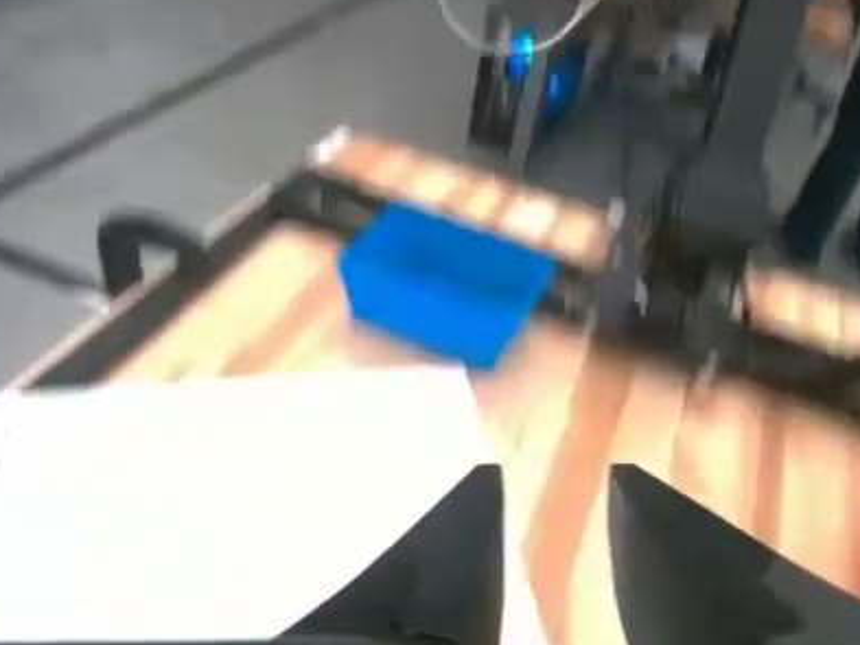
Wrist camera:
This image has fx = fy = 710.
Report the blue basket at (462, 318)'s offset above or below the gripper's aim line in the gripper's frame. 9.1 cm down.
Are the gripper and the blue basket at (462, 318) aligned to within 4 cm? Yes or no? No.
